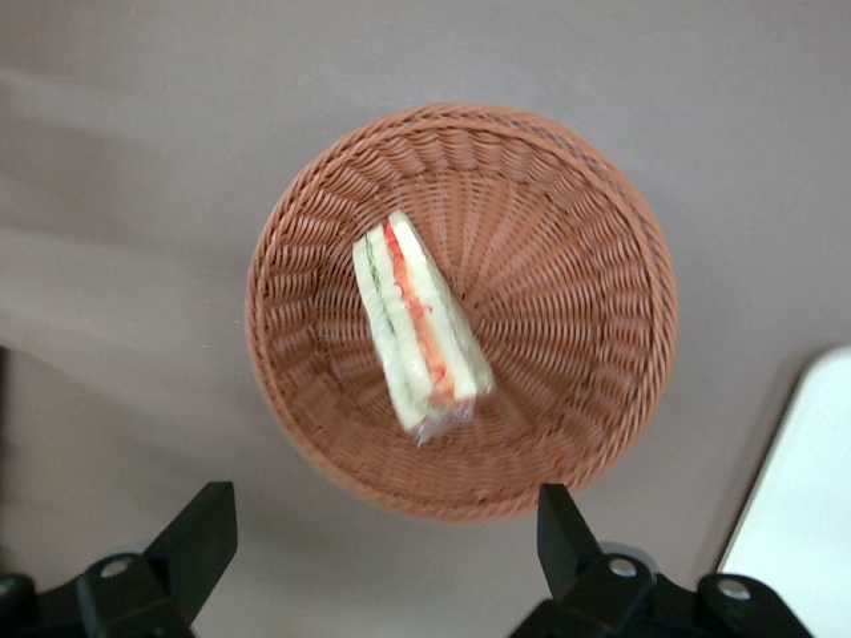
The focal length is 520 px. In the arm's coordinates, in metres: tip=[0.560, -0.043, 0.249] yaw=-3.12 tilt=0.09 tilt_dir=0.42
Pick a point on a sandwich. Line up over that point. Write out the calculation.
Sandwich: pixel (415, 331)
Where the gripper would land: (425, 372)
Offset right in the image ≈ -0.008 m
Offset up in the image ≈ 0.019 m
Image right, in the arm's axes = (cos(yaw), sin(yaw)) = (cos(-3.12), sin(-3.12)) = (-1.000, -0.022)
Image up, in the arm's axes = (-sin(yaw), cos(yaw)) = (0.022, -1.000)
Move = offset right · image right + offset up · image up = -0.008 · (-1.000, -0.022) + 0.019 · (0.022, -1.000) = (0.008, -0.019) m
New position = tip + move = (0.560, -0.043) + (0.008, -0.019) = (0.568, -0.062) m
Length of the move = √(0.008² + (-0.019)²) = 0.021 m
Lined up already (within 0.02 m)? 0.021 ≥ 0.02, so no
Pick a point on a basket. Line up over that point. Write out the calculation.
Basket: pixel (585, 253)
Where the gripper would land: (425, 372)
Offset right in the image ≈ 0.108 m
Offset up in the image ≈ 0.059 m
Image right, in the arm's axes = (cos(yaw), sin(yaw)) = (cos(-3.12), sin(-3.12)) = (-1.000, -0.022)
Image up, in the arm's axes = (-sin(yaw), cos(yaw)) = (0.022, -1.000)
Move = offset right · image right + offset up · image up = 0.108 · (-1.000, -0.022) + 0.059 · (0.022, -1.000) = (-0.107, -0.061) m
New position = tip + move = (0.560, -0.043) + (-0.107, -0.061) = (0.453, -0.104) m
Length of the move = √((-0.107)² + (-0.061)²) = 0.123 m
Lined up already (within 0.02 m)? 0.123 ≥ 0.02, so no
